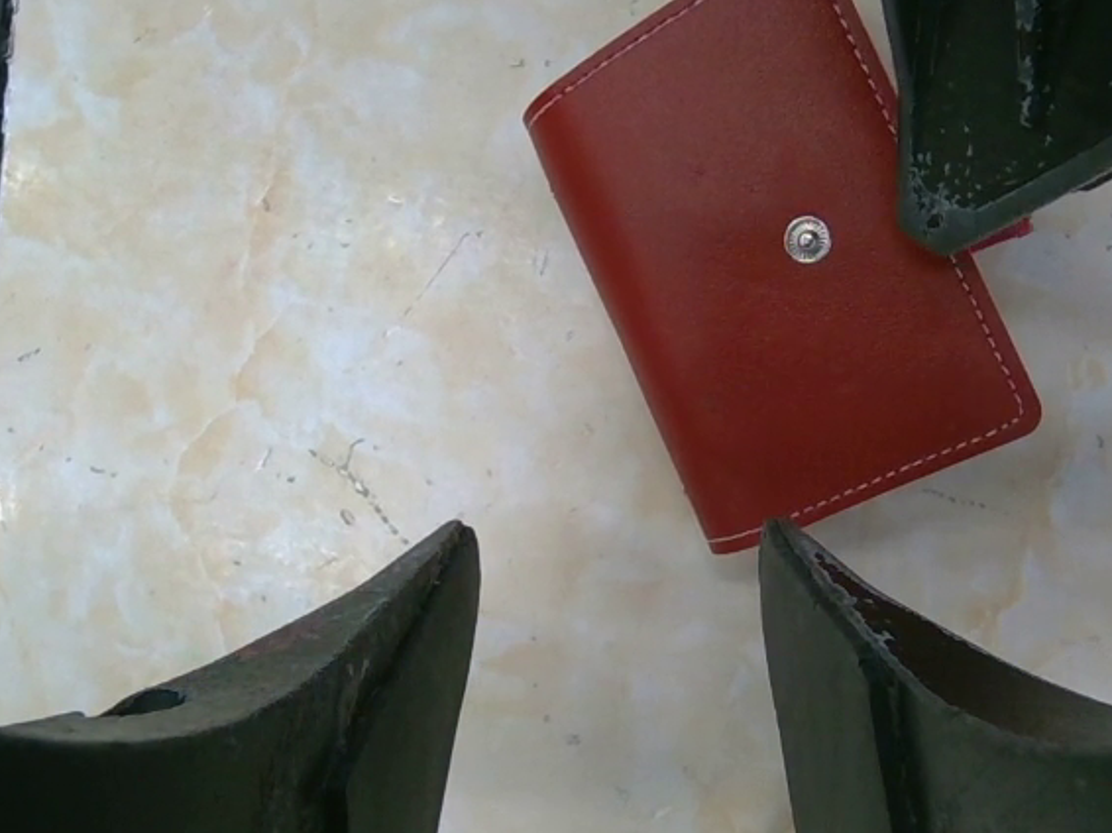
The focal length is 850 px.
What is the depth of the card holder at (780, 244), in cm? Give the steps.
Real span ≈ 10.3 cm
Edge pixels: (673, 0), (889, 489)
Span in pixels = sqrt((889 - 673)^2 + (489 - 0)^2) = 535 px
Distance = focal length * real span / span in pixels = 850 * 10.3 / 535 = 16.4 cm
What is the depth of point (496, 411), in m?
0.203
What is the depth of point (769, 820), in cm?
21.1
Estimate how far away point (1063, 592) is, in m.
0.206
